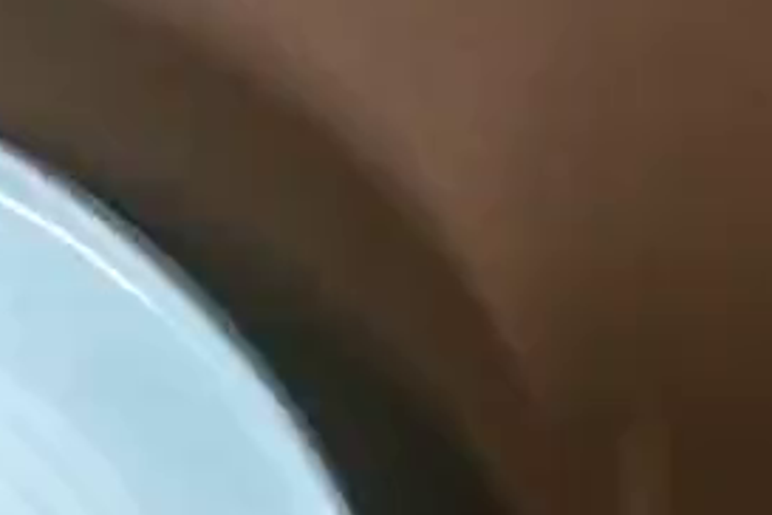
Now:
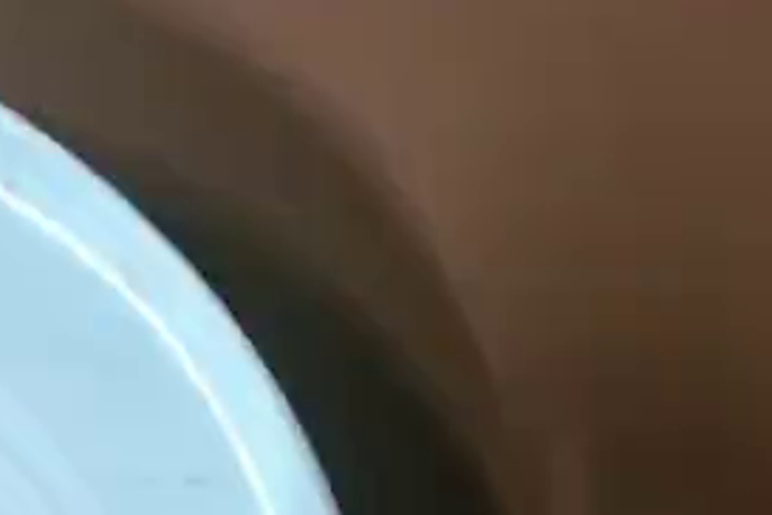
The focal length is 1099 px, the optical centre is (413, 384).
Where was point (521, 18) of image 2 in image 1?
out of view
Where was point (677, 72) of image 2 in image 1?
out of view
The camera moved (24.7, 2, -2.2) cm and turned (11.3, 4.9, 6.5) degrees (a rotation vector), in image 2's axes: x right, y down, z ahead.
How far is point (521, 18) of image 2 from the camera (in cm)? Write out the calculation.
Match in image 1: out of view, so can't triangulate
Depth ≈ 13.8 cm
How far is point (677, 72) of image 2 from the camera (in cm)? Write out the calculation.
Match in image 1: out of view, so can't triangulate
Depth ≈ 13.9 cm
